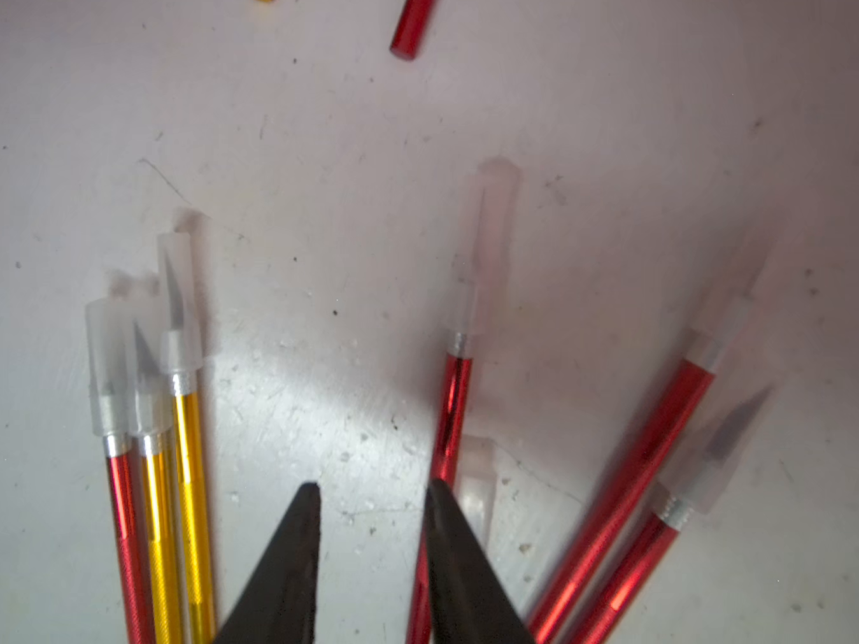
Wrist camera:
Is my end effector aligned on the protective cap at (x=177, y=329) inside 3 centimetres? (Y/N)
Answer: N
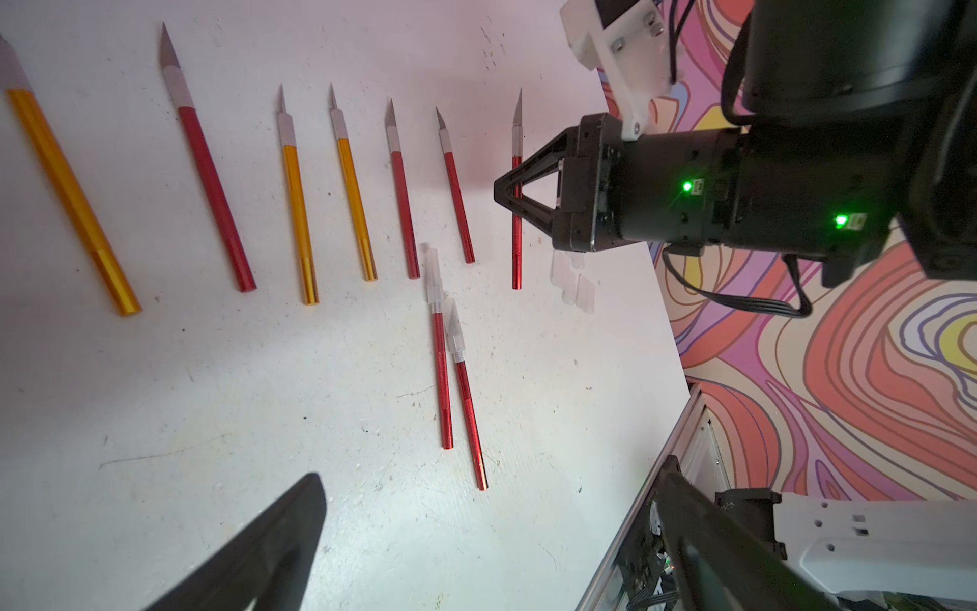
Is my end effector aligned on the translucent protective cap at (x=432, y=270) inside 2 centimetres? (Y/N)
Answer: N
